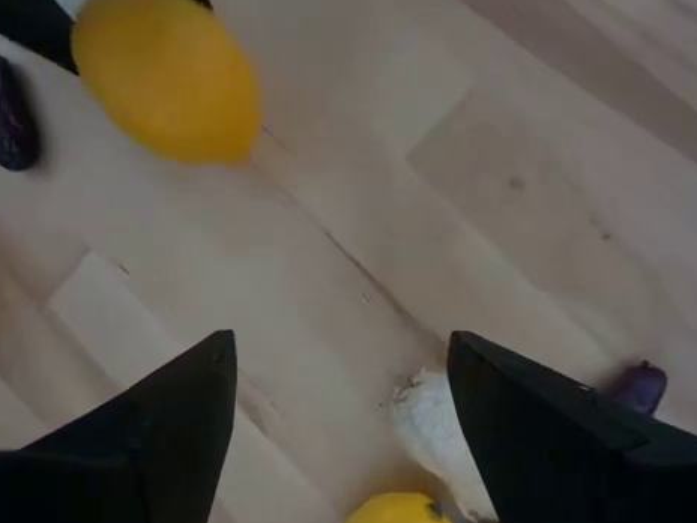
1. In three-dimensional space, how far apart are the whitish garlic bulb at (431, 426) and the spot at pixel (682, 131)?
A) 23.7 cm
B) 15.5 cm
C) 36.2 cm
B
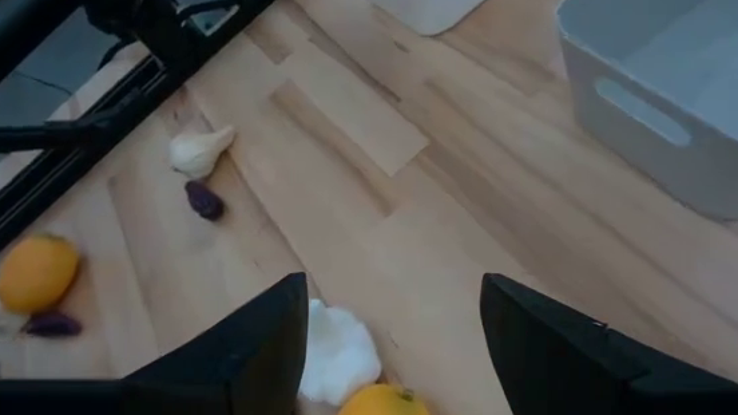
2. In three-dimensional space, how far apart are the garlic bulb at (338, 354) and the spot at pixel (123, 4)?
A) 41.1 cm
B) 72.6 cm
A
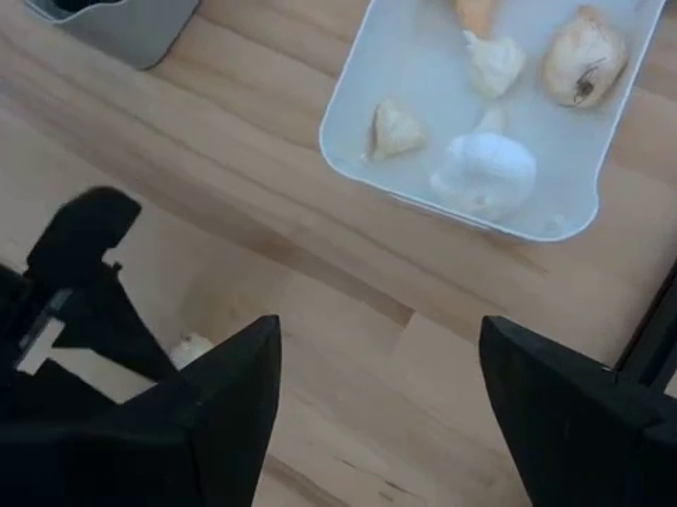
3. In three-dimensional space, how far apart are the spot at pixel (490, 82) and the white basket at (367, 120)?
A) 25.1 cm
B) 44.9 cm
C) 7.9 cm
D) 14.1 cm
C
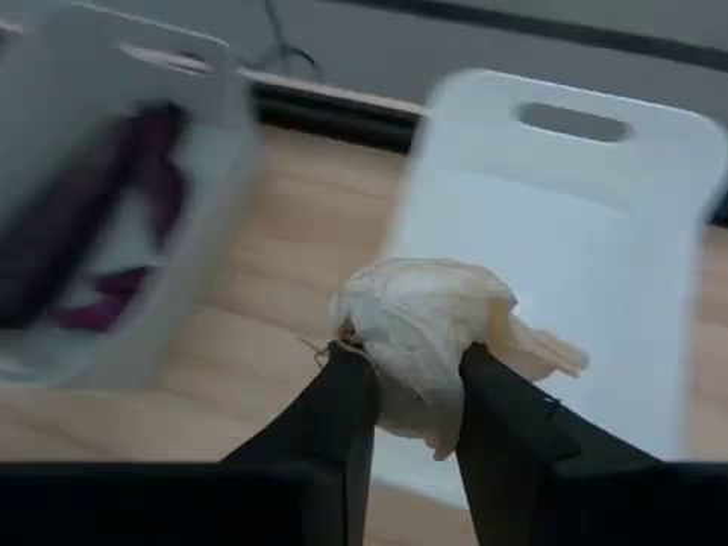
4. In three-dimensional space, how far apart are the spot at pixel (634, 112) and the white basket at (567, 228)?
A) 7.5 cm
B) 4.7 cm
A
